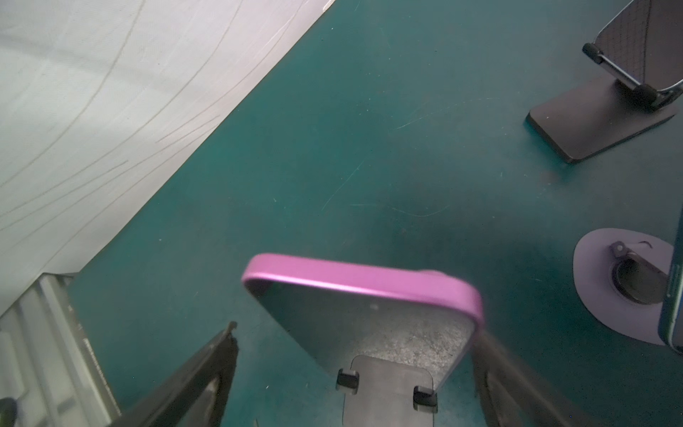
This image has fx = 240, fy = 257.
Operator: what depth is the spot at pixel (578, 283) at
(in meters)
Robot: 0.202
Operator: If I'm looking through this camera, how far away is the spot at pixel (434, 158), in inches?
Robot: 10.8
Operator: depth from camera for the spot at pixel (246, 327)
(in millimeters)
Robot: 243
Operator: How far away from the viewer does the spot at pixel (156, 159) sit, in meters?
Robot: 0.361
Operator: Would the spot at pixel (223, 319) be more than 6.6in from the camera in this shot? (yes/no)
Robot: yes
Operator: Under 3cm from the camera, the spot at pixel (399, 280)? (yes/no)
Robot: no
